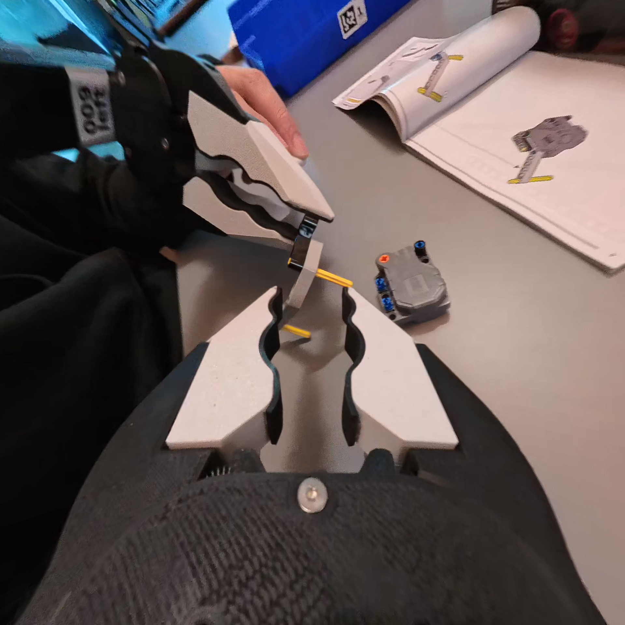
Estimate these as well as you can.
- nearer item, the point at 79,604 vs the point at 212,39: the point at 79,604
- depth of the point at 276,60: 382 millimetres
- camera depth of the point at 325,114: 354 millimetres
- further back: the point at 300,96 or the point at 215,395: the point at 300,96
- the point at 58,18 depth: 3756 millimetres
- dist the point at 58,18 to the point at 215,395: 6674 millimetres
